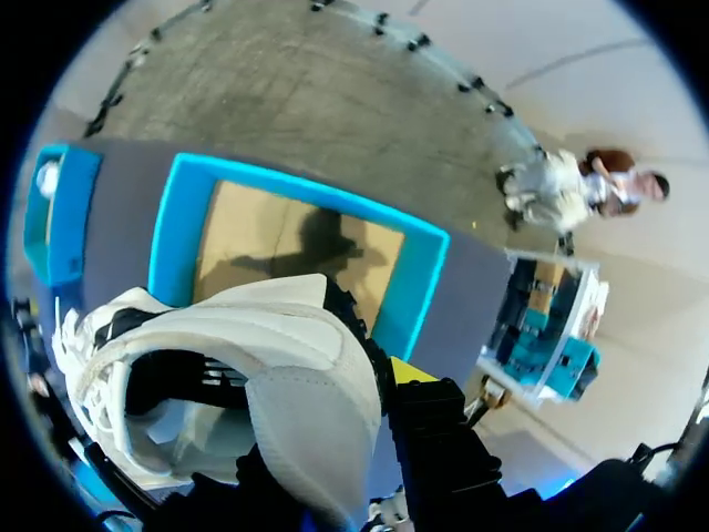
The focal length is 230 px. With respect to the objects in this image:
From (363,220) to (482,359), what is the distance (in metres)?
1.357

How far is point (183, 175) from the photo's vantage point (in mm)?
208

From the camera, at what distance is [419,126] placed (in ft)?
3.792

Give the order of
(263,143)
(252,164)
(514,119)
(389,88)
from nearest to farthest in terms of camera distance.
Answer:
(252,164) < (263,143) < (389,88) < (514,119)

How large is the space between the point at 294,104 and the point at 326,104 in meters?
0.174

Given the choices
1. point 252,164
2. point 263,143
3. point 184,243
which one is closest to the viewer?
point 184,243

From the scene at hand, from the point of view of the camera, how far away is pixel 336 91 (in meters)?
0.996

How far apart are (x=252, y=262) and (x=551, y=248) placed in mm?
2305

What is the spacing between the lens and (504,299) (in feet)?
4.369

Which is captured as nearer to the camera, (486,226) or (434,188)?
(434,188)

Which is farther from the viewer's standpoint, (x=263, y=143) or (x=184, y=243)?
(x=263, y=143)

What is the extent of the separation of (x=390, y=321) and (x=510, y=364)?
119.7 cm

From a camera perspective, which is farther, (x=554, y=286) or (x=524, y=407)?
(x=524, y=407)

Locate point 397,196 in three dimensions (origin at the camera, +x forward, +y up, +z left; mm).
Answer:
(1198, 408, -146)

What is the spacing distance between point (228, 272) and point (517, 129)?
214.6cm

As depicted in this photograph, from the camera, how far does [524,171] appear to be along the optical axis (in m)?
1.051

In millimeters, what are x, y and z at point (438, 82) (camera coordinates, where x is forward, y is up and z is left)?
(1132, 1281, -460)

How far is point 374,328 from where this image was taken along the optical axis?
0.433 metres

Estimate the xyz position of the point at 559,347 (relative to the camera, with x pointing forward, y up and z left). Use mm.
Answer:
(823, -368, -939)

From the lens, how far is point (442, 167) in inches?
48.80

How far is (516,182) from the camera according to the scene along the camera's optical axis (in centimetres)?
122.0

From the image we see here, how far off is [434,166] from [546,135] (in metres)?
1.124

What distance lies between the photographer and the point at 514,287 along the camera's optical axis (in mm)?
1261
